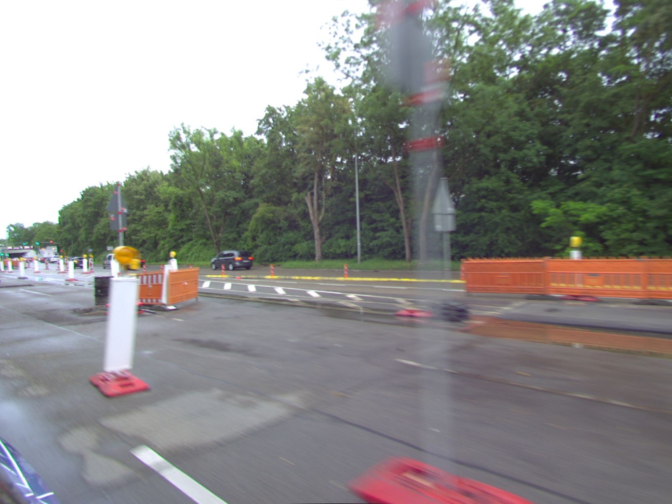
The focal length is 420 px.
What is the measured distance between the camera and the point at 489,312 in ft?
31.9

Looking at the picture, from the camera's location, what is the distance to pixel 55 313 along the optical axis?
12.0 m

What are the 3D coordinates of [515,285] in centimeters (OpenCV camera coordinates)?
(492, 90, 1139)

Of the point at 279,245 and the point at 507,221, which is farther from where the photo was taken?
the point at 279,245

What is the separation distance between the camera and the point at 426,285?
16.6 metres

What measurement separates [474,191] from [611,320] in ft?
58.3

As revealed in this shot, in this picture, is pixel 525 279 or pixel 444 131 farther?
pixel 525 279

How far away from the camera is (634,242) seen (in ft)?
65.3

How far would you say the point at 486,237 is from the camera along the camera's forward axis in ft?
80.6

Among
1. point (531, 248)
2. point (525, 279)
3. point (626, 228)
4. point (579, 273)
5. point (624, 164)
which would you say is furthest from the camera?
point (531, 248)

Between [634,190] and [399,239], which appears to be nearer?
[634,190]

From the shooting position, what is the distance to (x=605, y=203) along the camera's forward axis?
21.1 metres

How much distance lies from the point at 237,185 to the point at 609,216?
3276cm

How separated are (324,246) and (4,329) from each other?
26.5m

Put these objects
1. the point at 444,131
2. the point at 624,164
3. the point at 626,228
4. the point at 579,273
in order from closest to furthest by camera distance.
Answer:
the point at 444,131 < the point at 579,273 < the point at 626,228 < the point at 624,164

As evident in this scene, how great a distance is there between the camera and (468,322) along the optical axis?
8.56 metres

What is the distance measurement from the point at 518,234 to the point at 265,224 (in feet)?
81.2

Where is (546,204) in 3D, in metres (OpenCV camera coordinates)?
(10.81, -2.36, 21.29)

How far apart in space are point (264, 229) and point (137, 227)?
33379 millimetres

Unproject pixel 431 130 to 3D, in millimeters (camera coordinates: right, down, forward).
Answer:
(476, -587, 2078)

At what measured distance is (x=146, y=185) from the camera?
2486 inches

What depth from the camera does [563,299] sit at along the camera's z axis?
1085cm

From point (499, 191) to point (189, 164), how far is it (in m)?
29.2
